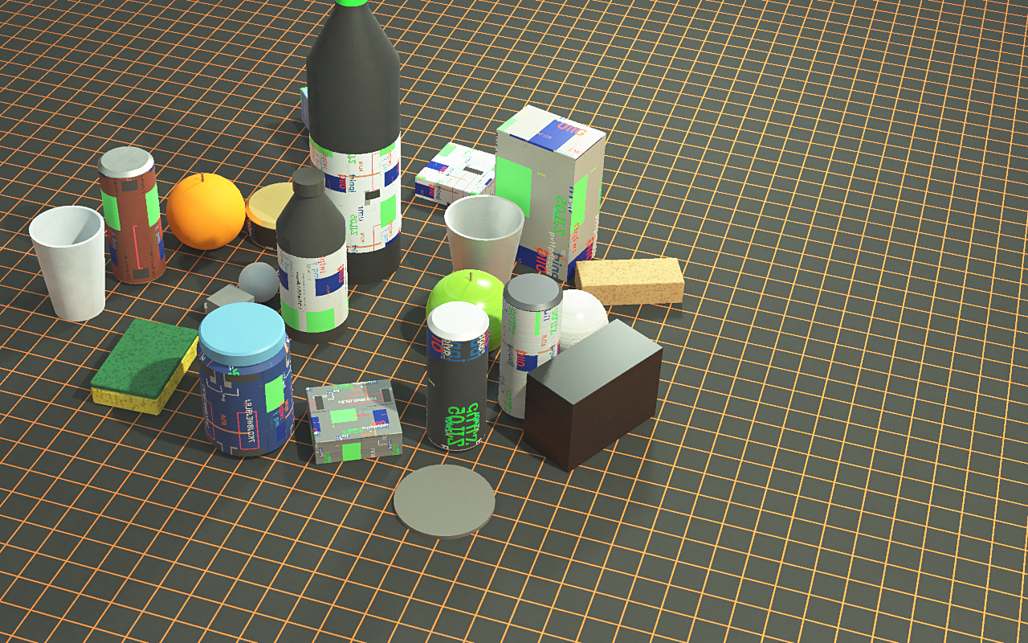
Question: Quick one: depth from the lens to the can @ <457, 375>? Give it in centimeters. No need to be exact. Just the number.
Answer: 138

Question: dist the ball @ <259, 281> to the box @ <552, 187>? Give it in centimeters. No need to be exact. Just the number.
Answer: 30

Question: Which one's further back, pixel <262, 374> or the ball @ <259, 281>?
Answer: ball @ <259, 281>

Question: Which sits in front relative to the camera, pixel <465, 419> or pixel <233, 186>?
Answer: pixel <465, 419>

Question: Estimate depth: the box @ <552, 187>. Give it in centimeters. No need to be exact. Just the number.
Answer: 159

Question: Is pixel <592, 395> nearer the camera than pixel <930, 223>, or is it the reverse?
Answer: pixel <592, 395>

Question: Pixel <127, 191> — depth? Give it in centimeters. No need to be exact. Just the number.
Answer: 154

